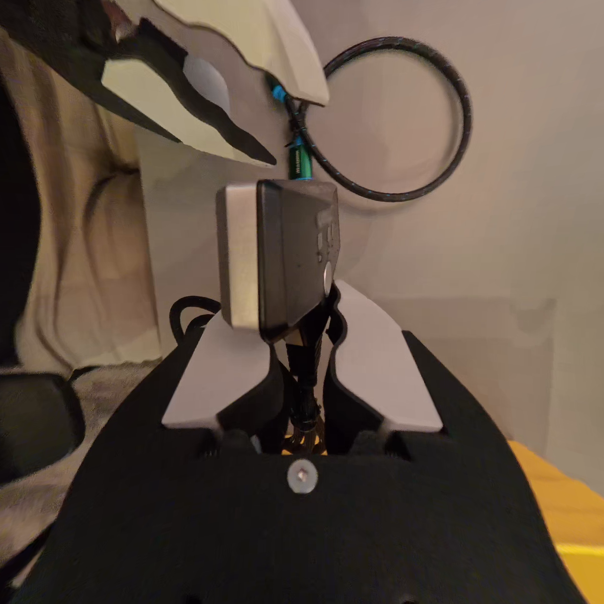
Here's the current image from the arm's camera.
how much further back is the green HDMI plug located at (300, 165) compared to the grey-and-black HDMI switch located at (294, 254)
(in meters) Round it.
0.13 m

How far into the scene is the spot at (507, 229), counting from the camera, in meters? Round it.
0.21 m

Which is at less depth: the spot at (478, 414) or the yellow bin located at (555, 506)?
the spot at (478, 414)

